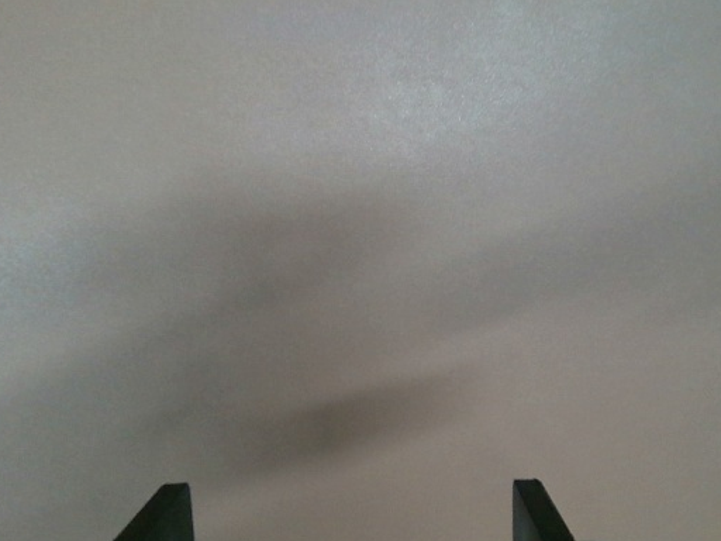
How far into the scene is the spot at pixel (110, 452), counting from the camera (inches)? 10.8 inches
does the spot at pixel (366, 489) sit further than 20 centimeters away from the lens Yes
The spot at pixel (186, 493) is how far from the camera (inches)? 5.8 inches
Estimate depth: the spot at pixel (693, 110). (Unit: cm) 24.0 centimeters
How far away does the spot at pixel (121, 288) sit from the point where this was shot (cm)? 25.8 centimeters
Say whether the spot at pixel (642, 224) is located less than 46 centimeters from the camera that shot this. Yes
